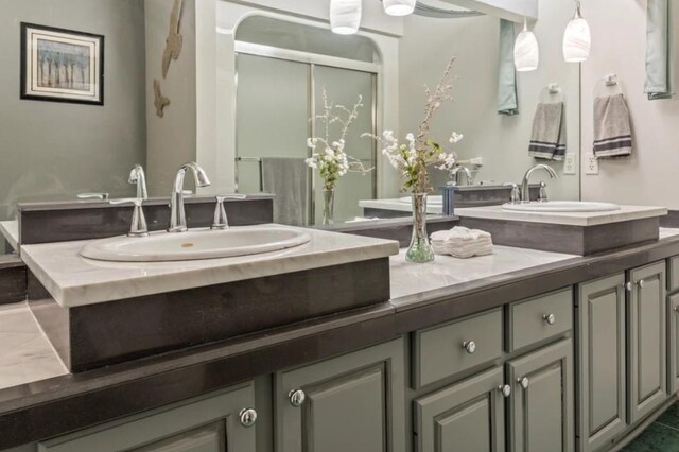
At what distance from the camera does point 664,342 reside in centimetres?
227

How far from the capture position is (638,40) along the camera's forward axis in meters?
2.56

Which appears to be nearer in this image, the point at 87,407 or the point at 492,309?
the point at 87,407

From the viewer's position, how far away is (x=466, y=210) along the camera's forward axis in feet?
7.58

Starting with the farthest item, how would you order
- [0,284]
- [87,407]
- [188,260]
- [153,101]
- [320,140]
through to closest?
[320,140]
[153,101]
[0,284]
[188,260]
[87,407]

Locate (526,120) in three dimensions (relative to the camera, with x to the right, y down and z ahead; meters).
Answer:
(0.97, -0.55, 2.72)

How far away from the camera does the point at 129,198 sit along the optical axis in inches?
57.9

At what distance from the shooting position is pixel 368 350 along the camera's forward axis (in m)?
1.19

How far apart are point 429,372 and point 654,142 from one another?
1.95m

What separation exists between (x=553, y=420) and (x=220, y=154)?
137cm

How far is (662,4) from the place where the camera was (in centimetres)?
244

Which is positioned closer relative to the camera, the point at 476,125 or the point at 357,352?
the point at 357,352

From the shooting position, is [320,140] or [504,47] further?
[504,47]

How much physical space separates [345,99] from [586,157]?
4.86 ft

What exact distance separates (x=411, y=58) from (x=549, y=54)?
95cm

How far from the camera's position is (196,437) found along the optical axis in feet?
3.05

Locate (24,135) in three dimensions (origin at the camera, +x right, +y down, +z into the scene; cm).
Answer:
(-80, -23, 134)

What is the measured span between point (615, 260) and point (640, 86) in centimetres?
114

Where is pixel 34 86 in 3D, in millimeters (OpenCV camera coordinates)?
(-780, -357, 1344)

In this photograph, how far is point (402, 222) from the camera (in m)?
2.15

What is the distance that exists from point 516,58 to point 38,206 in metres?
2.26

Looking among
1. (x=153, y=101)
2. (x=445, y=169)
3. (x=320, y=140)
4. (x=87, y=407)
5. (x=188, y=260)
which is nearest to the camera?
(x=87, y=407)

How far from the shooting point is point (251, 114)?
177 centimetres
